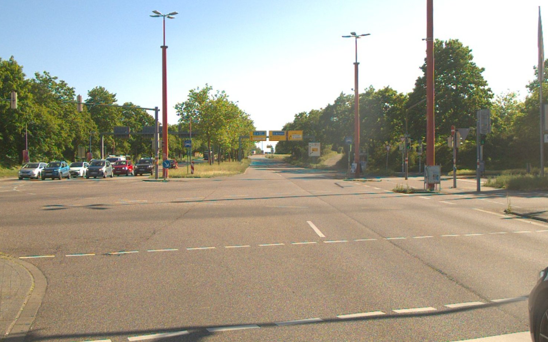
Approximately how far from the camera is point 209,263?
907 cm

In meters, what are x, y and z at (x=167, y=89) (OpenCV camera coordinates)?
(-8.58, -6.30, 47.59)

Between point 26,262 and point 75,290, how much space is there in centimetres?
252

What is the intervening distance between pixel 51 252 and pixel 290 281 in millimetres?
4581

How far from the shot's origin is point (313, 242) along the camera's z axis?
455 inches

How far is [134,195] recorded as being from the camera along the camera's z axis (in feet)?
82.7

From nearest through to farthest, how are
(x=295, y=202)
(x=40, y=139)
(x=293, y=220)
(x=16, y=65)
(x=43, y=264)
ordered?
(x=43, y=264), (x=293, y=220), (x=295, y=202), (x=16, y=65), (x=40, y=139)

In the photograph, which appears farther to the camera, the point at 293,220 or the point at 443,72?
the point at 443,72

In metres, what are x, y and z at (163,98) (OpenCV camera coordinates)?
(-8.87, -5.52, 47.51)

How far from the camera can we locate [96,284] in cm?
756

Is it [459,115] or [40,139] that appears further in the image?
[40,139]

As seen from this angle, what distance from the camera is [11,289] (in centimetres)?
720

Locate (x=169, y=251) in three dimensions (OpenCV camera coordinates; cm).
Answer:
(-181, 133, 1031)

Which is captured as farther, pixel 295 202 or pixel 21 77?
pixel 21 77

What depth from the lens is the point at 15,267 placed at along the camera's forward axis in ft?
28.7

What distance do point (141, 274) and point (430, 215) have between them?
1085 centimetres

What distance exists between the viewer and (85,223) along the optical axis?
46.9ft

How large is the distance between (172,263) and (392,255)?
144 inches

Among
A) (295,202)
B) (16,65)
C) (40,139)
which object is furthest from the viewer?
(40,139)

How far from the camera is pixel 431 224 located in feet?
48.9

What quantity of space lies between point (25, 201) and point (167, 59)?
1082 inches

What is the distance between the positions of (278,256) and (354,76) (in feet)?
154

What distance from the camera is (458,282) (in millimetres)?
7895
